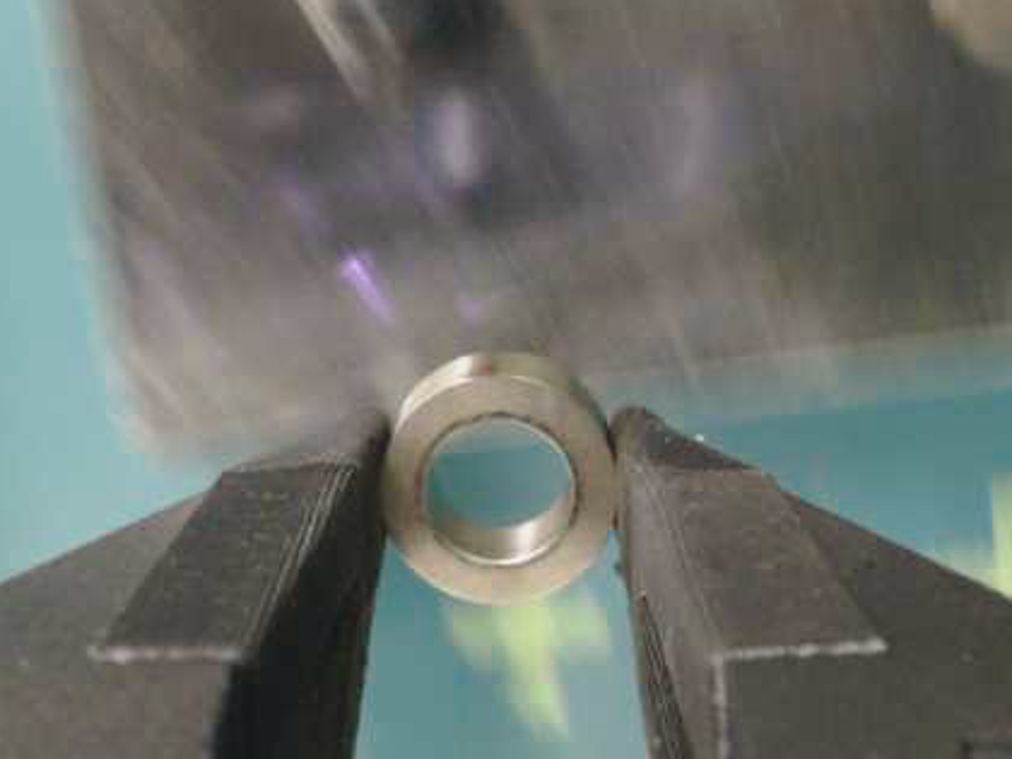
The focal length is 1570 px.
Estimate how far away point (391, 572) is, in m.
0.23
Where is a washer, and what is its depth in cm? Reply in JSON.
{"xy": [516, 562], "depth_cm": 15.6}
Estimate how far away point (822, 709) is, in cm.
8.4
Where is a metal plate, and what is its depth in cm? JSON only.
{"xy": [656, 92], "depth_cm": 19.7}
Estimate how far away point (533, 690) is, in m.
0.24
